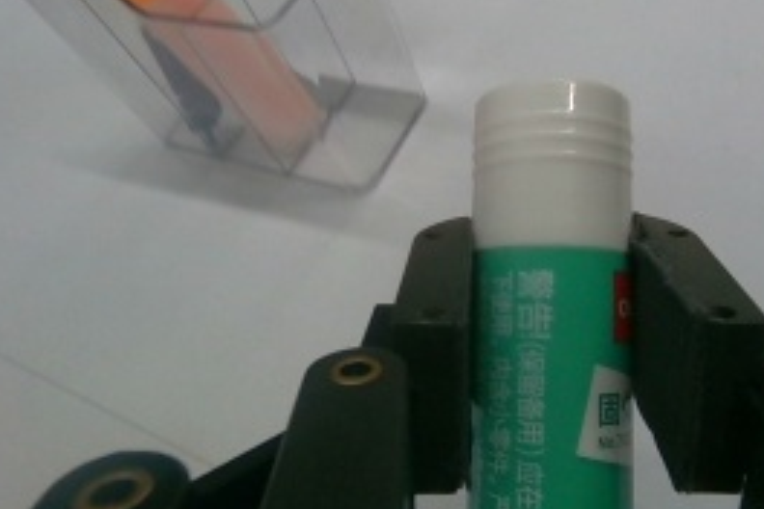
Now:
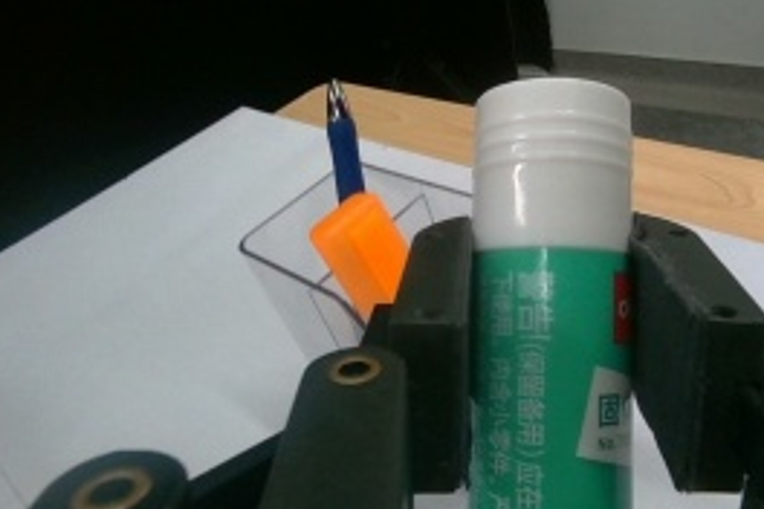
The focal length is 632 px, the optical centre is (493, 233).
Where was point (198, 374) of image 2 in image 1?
[24, 151]
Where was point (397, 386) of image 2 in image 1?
on the gripper
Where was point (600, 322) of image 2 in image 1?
moved
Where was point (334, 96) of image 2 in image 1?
out of view
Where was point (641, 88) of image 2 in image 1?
out of view
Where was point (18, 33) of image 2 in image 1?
out of view
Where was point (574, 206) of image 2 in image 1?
moved
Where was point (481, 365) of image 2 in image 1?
on the gripper
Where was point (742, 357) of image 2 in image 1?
on the gripper
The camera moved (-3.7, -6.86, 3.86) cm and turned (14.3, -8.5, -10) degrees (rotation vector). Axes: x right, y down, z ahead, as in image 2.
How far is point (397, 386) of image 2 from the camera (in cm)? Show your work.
In image 1: it moves with the camera, so can't triangulate
Depth by eye: about 6.8 cm
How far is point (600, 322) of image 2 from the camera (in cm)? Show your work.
In image 1: it moved, so can't triangulate
Depth by eye: about 8.9 cm
